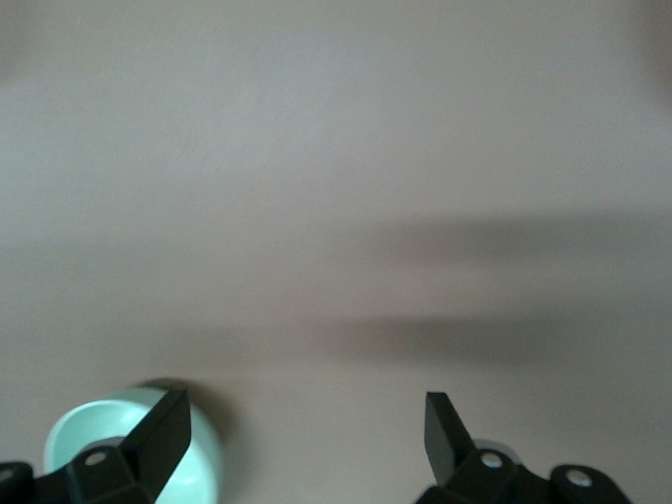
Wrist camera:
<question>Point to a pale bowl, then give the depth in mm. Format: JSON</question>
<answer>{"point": [191, 476], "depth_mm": 335}</answer>
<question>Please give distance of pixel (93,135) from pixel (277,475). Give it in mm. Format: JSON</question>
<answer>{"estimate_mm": 308}</answer>
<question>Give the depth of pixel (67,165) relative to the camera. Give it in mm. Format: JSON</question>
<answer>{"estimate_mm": 309}</answer>
